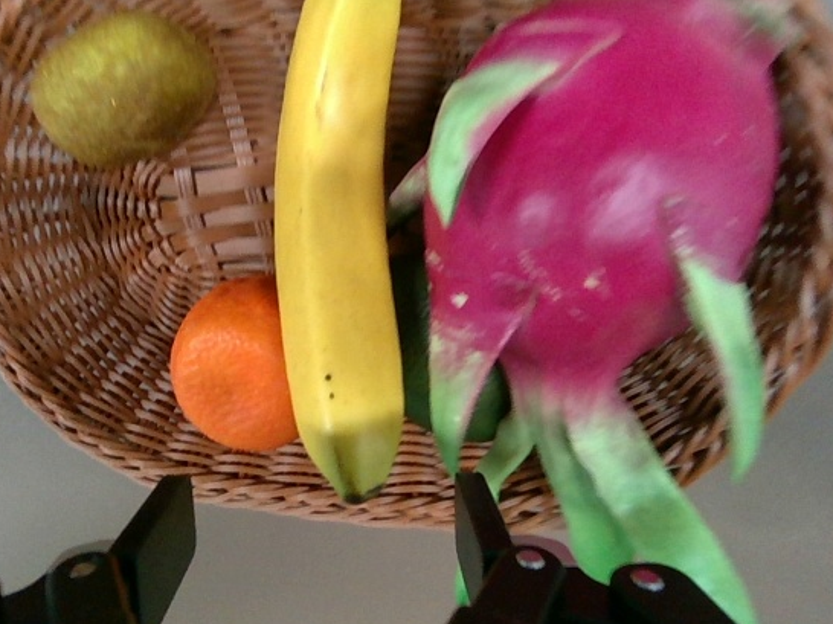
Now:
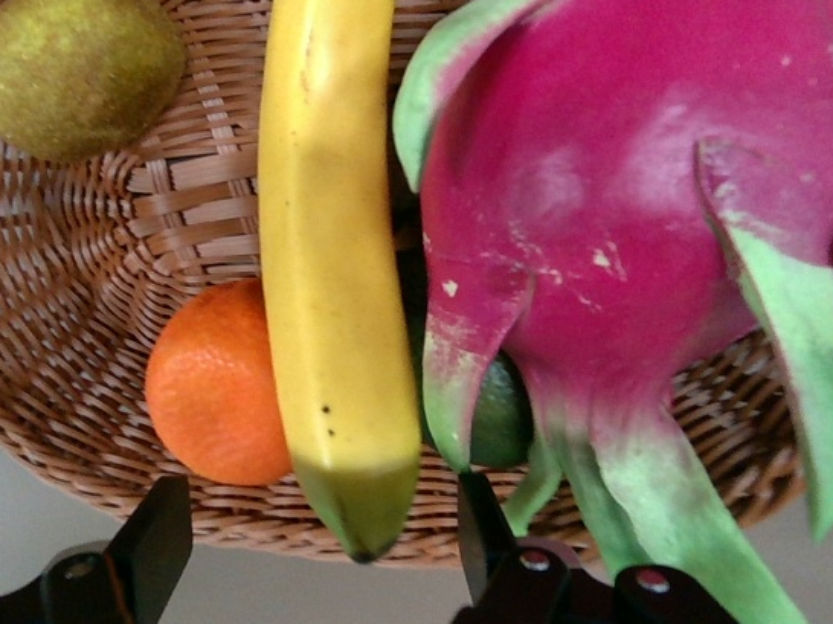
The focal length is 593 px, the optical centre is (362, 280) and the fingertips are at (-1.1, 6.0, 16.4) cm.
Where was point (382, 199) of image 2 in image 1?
[379, 211]
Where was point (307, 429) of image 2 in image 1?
[312, 394]
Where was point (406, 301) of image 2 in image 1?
[395, 294]
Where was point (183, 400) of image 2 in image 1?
[204, 374]
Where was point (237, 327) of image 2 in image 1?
[252, 313]
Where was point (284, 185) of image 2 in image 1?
[298, 195]
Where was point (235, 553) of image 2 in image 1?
[239, 513]
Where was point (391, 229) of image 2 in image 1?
[385, 236]
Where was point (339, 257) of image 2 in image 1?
[342, 256]
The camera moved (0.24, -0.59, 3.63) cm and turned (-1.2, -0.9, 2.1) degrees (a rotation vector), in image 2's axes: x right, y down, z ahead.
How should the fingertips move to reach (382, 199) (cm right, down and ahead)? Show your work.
In image 1: (379, 211)
Lens distortion: small
Without the rotation = (379, 211) rotated by (1.2, 0.9, -2.1) degrees = (386, 198)
Parallax in x = 386 - 382 = 4 px, too small to triangulate
Depth ≈ 17.3 cm
Right of the camera = (x - centre x) × depth / focal length = (382 - 362) × 17.3 / 593 = 0.6 cm
Down from the camera = (y - centre y) × depth / focal length = (199 - 280) × 17.3 / 593 = -2.4 cm
From the fingertips = (right, down, depth) - fingertips = (0.6, -2.4, 17.3) - (-1.1, 6.0, 16.4) = (1.7, -8.4, 0.9) cm
Would closing now pinch that exact spot? no
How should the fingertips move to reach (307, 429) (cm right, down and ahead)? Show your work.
In image 1: (312, 394)
Lens distortion: small
Without the rotation = (312, 394) rotated by (1.2, 0.9, -2.1) degrees = (326, 383)
Parallax in y = 383 - 429 = -46 px
Pixels from centre = 383 - 280 = 103 px
Depth = (focal length × move down - pixels from centre × move ahead) / parallax = (593 × (-0.59) - 103 × 3.63) / (-46) = (-349.87 - 373.89) / (-46) = -723.76 / (-46) = 15.7 cm
Right of the camera = (x - centre x) × depth / focal length = (307 - 362) × 15.7 / 593 = -1.5 cm
Down from the camera = (y - centre y) × depth / focal length = (429 - 280) × 15.7 / 593 = 3.9 cm
From the fingertips = (right, down, depth) - fingertips = (-1.5, 3.9, 15.7) - (-1.1, 6.0, 16.4) = (-0.4, -2.1, -0.7) cm
Would closing now pinch that exact spot? no
